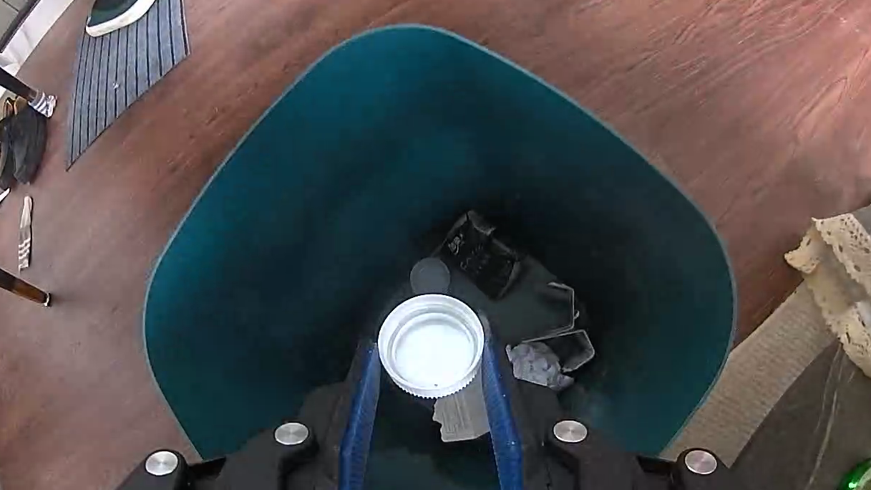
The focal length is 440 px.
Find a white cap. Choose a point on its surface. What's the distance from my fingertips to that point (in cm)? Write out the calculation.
Where the fingertips would meet: at (433, 356), depth ≈ 12.9 cm
White cap: at (432, 339), depth ≈ 13.2 cm
Forward = object depth - fingertip depth = 13.2 - 12.9 = 0.3 cm
Right of the fingertips ≈ 0.0 cm
Down from the fingertips ≈ -0.5 cm
Straight-line distance = √(forward² + right² + down²) = √(0.3² + 0.0² + (-0.5)²) = 0.6 cm
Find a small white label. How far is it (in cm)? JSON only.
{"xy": [460, 413], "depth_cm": 34.8}
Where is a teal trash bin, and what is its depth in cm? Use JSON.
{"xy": [409, 128], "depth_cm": 26.4}
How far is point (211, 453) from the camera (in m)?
0.17
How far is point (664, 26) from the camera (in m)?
0.45
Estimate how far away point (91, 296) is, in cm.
58.7
